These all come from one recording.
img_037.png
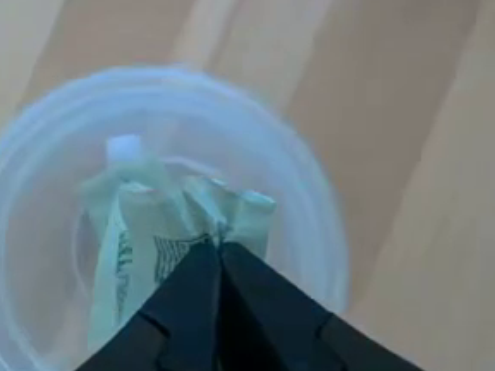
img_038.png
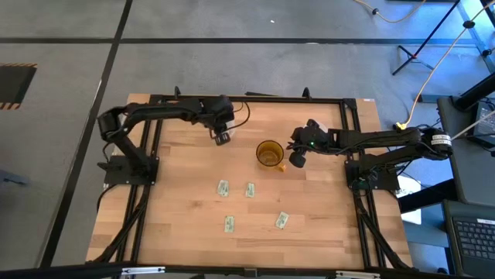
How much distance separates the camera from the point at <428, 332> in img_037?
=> 202mm
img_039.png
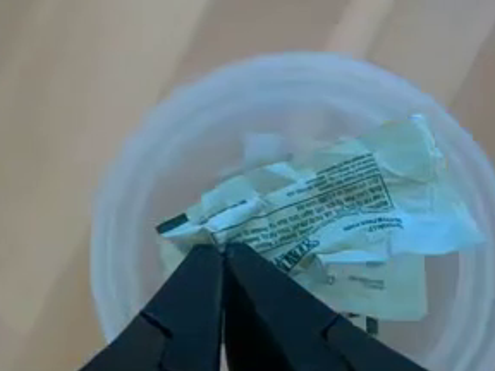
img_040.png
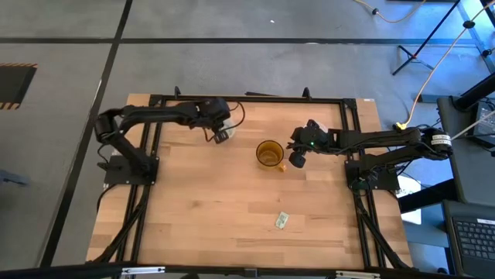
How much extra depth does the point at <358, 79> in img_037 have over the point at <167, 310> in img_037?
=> 127mm
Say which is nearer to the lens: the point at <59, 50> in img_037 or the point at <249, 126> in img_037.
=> The point at <249, 126> in img_037
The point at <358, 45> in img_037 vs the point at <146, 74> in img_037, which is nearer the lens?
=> The point at <146, 74> in img_037
